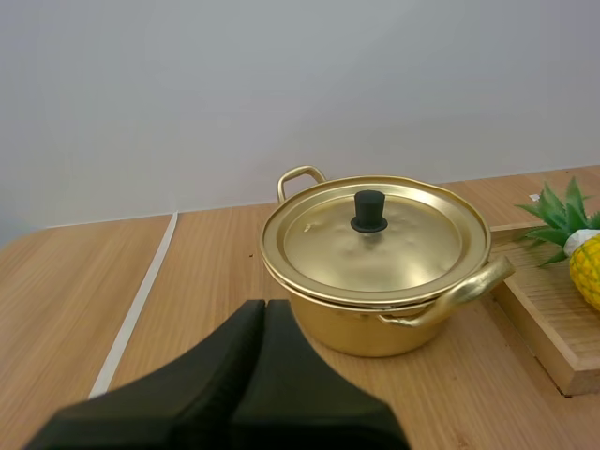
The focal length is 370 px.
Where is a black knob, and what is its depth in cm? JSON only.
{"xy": [369, 202], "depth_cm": 26.2}
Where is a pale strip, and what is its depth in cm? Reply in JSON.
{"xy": [107, 372], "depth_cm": 28.0}
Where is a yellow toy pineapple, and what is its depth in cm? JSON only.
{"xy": [569, 229], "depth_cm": 29.2}
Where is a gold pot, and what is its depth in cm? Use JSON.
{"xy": [378, 257], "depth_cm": 25.1}
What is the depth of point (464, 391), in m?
0.240
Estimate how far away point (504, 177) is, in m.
0.494
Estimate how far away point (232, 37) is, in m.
0.384
